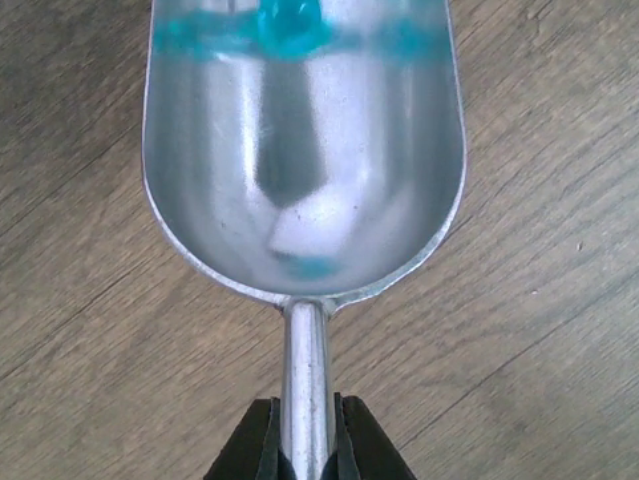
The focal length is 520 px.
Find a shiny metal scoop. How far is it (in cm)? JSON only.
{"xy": [304, 173], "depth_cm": 9.6}
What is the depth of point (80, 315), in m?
0.219
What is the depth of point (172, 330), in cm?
21.9
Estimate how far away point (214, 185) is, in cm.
9.4
